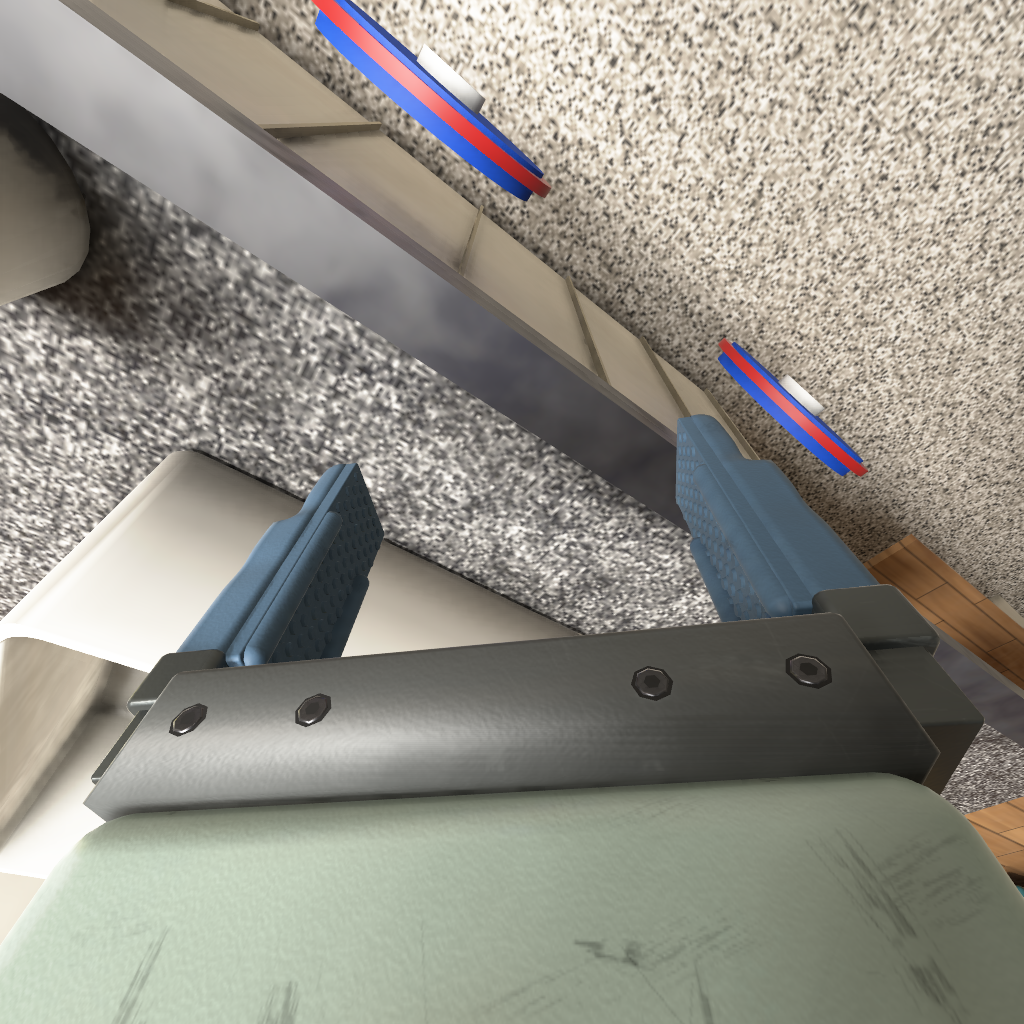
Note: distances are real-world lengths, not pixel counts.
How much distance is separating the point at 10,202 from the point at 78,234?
36 millimetres

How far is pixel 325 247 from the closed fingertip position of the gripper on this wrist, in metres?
0.149

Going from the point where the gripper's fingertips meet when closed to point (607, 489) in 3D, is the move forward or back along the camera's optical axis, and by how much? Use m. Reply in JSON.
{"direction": "forward", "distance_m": 0.176}

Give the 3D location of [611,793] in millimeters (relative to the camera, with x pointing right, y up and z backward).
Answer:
(10, -29, -50)

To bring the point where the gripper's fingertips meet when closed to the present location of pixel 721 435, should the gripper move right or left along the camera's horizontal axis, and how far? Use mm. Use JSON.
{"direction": "right", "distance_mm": 51}

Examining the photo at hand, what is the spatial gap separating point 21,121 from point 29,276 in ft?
0.196

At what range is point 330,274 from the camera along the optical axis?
0.223 m

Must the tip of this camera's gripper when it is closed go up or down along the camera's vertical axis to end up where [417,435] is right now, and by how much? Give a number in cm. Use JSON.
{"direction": "up", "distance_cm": 3.7}

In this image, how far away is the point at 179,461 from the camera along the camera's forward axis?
294 mm

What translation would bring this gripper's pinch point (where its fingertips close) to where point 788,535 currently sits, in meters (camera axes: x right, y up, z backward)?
(0.048, -0.014, 0.063)

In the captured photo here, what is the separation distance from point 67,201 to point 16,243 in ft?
0.115

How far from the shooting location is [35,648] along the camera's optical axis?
243 mm

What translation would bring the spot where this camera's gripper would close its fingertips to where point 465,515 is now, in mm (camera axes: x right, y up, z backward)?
(-34, -12, -189)

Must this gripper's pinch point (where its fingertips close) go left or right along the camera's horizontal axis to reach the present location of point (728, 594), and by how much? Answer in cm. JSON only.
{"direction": "right", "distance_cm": 4.7}

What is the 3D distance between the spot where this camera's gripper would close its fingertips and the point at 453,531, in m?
0.205

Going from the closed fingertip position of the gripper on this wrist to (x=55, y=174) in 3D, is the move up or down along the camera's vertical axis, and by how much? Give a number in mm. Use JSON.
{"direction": "up", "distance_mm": 135}

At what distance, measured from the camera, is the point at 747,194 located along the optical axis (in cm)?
111.4

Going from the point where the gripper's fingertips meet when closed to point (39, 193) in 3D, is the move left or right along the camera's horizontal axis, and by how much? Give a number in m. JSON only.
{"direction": "left", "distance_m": 0.198}

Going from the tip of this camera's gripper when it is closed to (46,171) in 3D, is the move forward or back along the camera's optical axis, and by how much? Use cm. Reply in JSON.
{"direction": "forward", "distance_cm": 5.4}

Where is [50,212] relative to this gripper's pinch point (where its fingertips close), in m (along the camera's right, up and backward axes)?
(-0.198, 0.118, -0.056)
